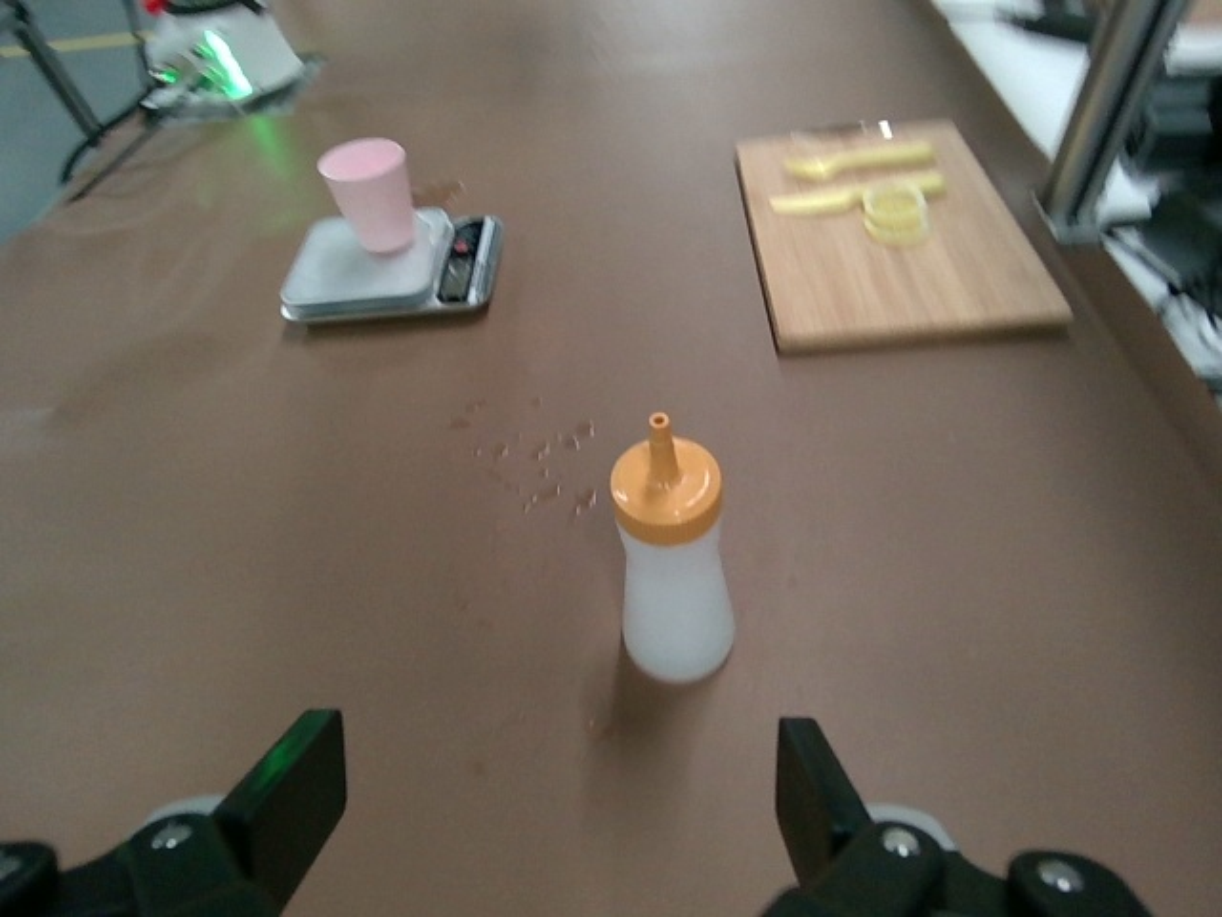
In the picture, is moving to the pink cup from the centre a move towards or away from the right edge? away from
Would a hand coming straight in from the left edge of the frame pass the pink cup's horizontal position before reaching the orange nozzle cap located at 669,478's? yes
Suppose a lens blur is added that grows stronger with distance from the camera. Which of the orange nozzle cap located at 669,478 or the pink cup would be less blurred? the orange nozzle cap
